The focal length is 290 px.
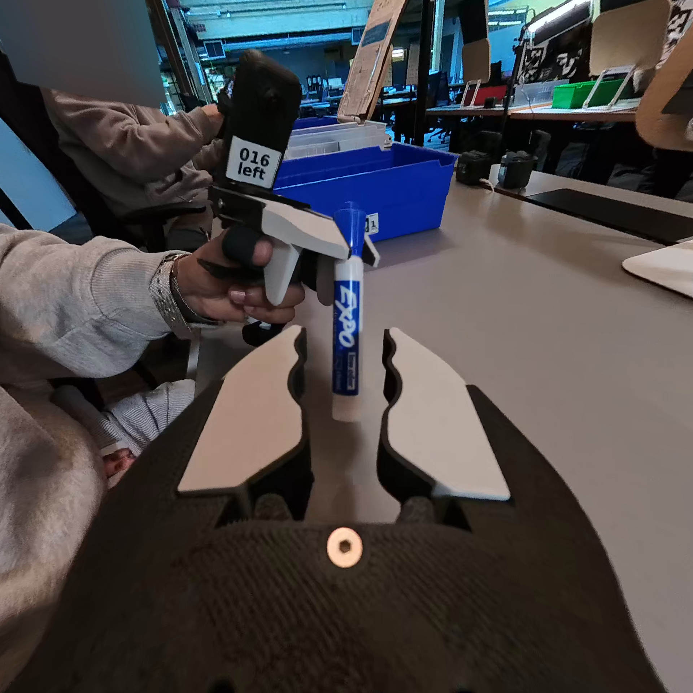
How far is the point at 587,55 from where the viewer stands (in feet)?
5.67

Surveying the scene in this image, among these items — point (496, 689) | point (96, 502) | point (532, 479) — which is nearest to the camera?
point (496, 689)

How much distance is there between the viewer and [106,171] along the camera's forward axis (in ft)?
2.74

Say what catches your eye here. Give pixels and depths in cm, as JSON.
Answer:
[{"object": "blue bin", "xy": [382, 187], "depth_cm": 40.5}, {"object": "marker", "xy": [347, 318], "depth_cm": 15.4}]

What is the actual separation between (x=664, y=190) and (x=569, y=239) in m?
1.72

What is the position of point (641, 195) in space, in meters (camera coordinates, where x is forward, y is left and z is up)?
(0.509, -0.516, 0.264)

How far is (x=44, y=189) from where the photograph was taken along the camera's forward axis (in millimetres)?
3440

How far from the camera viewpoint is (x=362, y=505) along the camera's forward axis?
17.4 centimetres

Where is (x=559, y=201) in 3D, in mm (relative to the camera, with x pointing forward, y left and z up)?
(524, -385, 261)

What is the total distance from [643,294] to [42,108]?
1.32 metres

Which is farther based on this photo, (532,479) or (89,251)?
(89,251)

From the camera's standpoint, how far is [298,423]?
79 millimetres

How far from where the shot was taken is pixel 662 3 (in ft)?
3.83

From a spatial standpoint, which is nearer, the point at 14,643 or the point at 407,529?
the point at 407,529

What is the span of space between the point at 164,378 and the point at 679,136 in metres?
1.51

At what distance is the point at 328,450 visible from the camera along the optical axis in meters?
0.20

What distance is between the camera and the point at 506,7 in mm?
4646

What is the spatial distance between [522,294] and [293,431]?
1.092 ft
